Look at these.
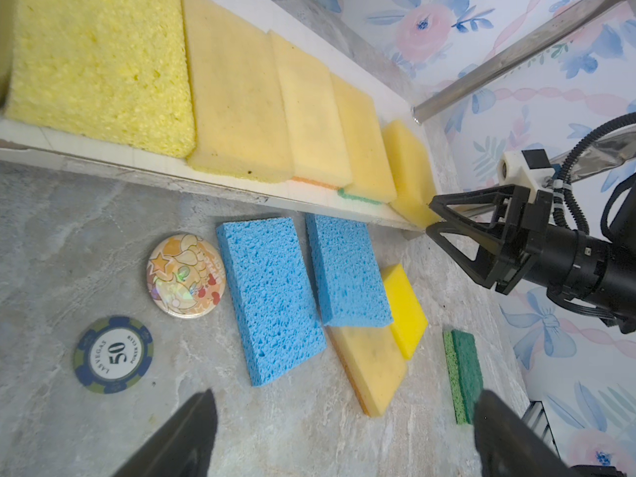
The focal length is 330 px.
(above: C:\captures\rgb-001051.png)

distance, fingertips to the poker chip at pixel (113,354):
170 millimeters
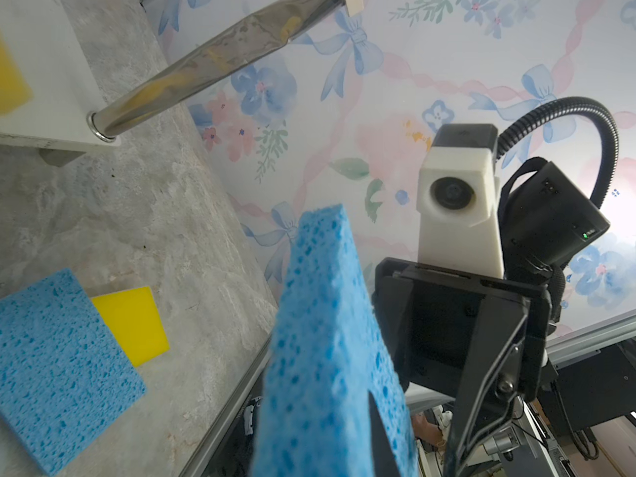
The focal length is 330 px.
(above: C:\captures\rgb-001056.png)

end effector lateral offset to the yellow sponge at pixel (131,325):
207 millimeters left
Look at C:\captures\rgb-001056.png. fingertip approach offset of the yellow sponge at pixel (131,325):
191 millimeters
